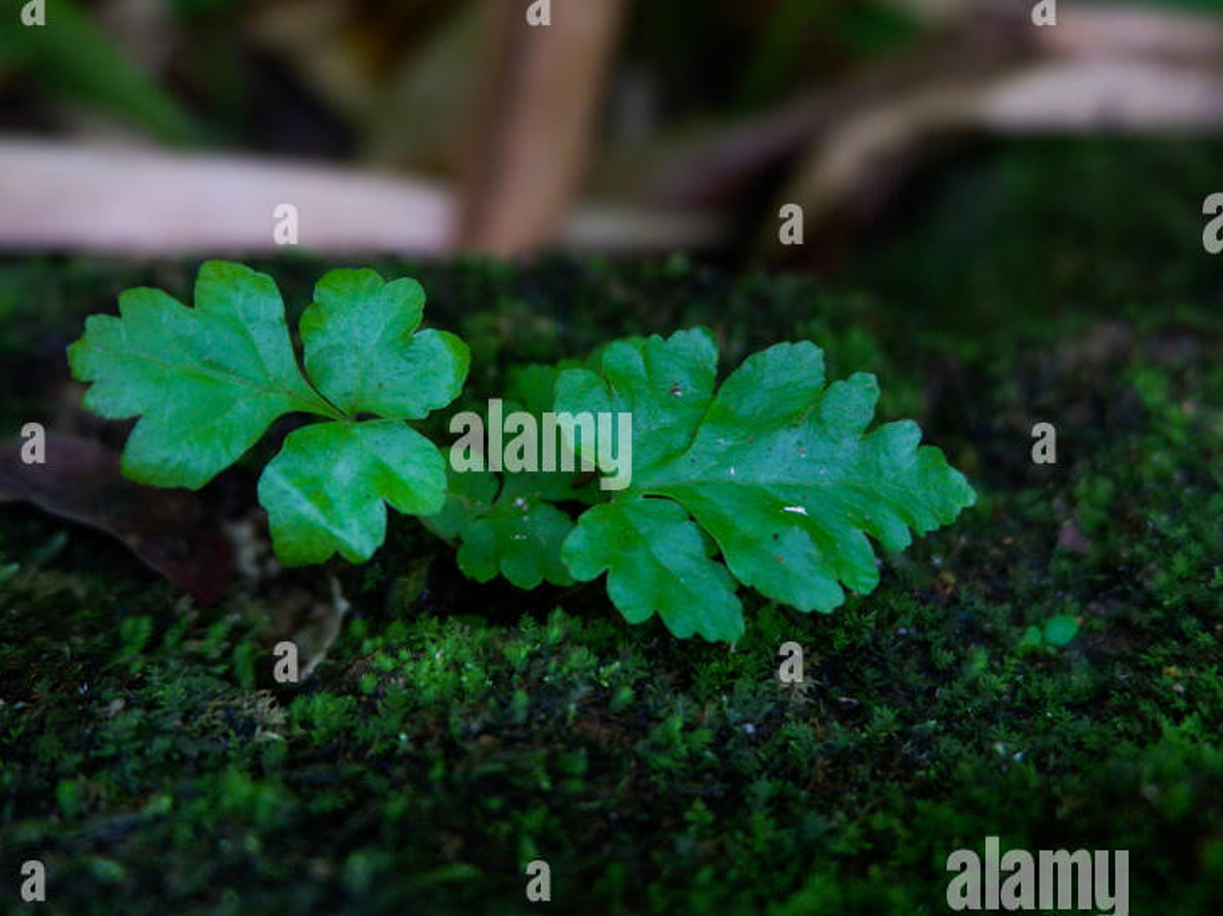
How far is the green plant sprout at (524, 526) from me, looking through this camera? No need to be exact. The camera is 0.13 m from the green plant sprout at (524, 526).
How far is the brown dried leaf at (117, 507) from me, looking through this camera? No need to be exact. The camera is 0.14 m from the brown dried leaf at (117, 507).
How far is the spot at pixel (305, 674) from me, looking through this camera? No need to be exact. The camera is 0.13 m from the spot at pixel (305, 674).
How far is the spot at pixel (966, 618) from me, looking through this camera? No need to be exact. The camera is 0.14 m from the spot at pixel (966, 618).
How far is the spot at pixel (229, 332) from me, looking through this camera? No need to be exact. The camera is 0.13 m from the spot at pixel (229, 332).
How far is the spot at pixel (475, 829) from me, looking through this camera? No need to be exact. The camera is 0.12 m from the spot at pixel (475, 829).
